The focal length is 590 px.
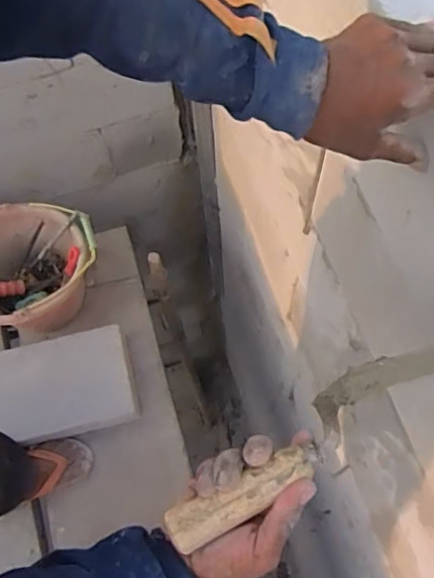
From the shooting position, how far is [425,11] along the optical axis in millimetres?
469

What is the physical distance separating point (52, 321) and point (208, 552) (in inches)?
42.52

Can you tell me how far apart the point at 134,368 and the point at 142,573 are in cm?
94.3

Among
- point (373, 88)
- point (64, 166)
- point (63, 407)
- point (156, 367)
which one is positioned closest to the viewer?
point (373, 88)

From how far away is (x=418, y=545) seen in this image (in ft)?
2.787

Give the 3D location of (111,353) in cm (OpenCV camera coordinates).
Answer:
(-23.1, 14.2, 129.0)

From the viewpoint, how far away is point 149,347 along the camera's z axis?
1390 mm

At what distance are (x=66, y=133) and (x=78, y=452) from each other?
776 mm

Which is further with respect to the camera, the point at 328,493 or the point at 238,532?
the point at 328,493

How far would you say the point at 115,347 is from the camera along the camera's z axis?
4.241 feet

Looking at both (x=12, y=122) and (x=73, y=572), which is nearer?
(x=73, y=572)

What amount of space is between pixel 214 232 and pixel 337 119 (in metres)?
1.568

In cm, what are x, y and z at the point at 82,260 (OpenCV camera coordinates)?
(-28.3, -5.9, 124.2)

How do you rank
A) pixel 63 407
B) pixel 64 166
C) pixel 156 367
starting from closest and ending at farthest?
pixel 63 407 < pixel 156 367 < pixel 64 166

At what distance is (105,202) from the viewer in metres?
1.795

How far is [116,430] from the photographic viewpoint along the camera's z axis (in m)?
1.304

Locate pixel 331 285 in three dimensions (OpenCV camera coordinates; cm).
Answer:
(16.7, -0.4, 86.1)

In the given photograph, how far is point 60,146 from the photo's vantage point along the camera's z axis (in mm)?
1518

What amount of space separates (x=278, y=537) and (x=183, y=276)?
79.88 inches

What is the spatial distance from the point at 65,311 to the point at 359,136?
44.55 inches

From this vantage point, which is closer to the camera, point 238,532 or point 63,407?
point 238,532

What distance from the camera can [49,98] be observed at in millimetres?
1373

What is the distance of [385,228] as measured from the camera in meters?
0.618
